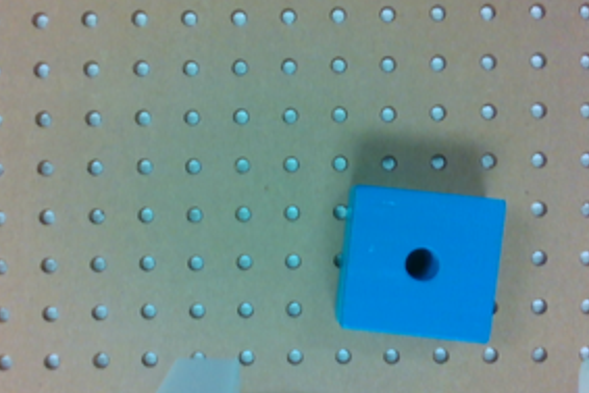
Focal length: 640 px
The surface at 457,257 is 0.029 m above the table.
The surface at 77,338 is 0.000 m above the table.
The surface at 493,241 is 0.028 m above the table.
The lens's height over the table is 0.323 m.
